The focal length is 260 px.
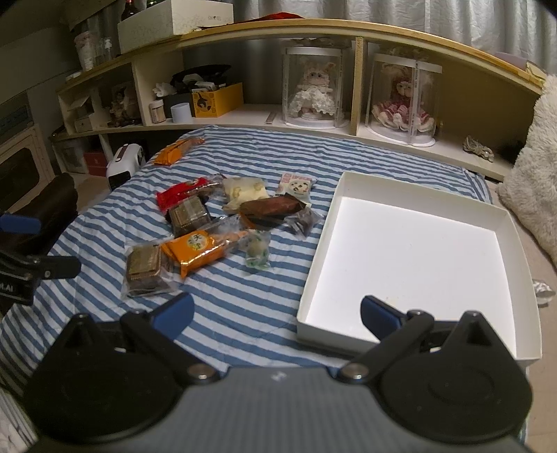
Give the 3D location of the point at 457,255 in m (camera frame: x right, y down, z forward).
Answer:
(0.277, 0.030, 0.330)

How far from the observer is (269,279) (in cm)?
33.1

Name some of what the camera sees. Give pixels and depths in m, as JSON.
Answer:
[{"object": "empty white box", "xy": [411, 251], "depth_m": 0.345}]

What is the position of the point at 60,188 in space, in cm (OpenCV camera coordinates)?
(-61.4, -13.6, 52.6)

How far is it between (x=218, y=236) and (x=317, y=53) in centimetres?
48.3

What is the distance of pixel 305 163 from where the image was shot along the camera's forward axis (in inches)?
19.82

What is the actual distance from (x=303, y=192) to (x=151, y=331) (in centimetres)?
37.5

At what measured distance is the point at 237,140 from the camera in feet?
1.93

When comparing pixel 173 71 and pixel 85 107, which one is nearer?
pixel 173 71

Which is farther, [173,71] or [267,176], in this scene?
[173,71]

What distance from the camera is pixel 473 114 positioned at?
588 millimetres

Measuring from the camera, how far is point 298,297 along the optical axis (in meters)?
0.31

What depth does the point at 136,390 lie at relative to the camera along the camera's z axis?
0.04m

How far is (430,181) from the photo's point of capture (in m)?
0.45

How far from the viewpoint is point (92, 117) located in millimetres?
875

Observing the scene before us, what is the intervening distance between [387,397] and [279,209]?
33.3 cm

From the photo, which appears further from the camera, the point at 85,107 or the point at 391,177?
the point at 85,107

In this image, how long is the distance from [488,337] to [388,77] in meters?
0.69
